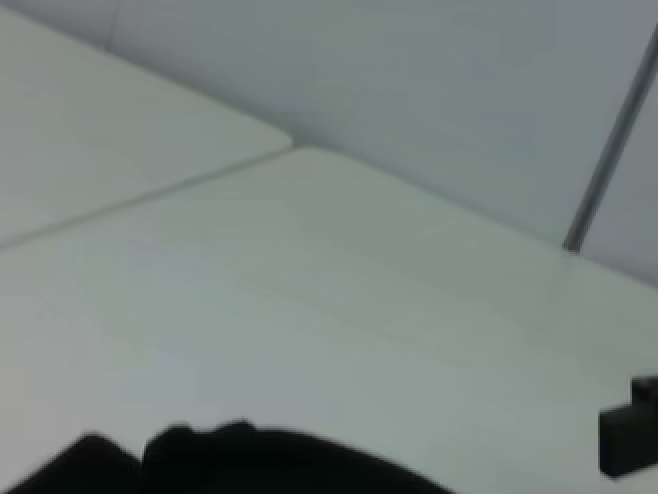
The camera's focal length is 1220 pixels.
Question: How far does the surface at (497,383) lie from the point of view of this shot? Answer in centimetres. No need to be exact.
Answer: 59cm

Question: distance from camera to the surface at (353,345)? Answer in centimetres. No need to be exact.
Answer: 58cm

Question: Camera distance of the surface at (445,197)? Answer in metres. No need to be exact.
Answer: 0.85m

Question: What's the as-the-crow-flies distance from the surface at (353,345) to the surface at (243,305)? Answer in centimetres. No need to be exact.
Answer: 6cm

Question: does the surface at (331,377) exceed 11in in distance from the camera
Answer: yep

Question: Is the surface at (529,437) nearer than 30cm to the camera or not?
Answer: nope

